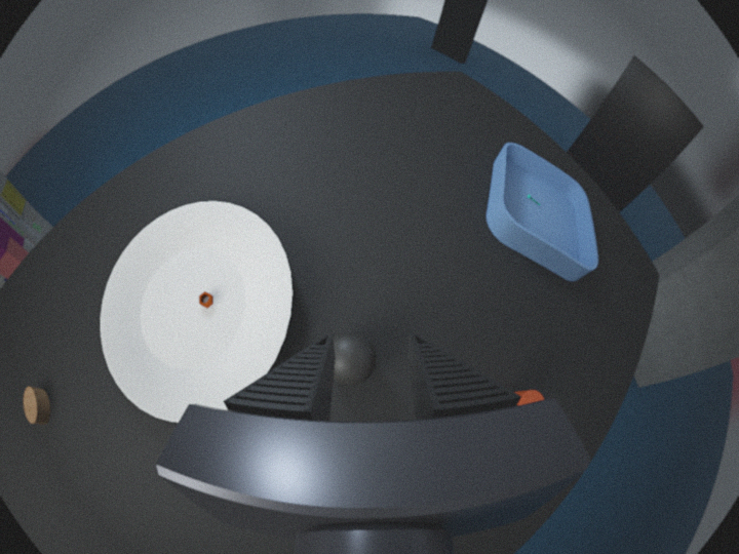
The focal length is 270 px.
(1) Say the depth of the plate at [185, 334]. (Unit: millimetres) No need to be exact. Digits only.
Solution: 194
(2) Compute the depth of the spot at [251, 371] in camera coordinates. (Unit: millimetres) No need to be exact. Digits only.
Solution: 179
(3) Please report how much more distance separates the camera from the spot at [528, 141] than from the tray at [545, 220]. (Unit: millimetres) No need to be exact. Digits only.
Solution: 97
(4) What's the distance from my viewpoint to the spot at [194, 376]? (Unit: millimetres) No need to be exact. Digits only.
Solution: 179
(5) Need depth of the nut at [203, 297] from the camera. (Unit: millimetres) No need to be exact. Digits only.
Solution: 208
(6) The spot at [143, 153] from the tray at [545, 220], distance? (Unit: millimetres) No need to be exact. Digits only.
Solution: 1951
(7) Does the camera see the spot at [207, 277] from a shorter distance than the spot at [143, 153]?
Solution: Yes.
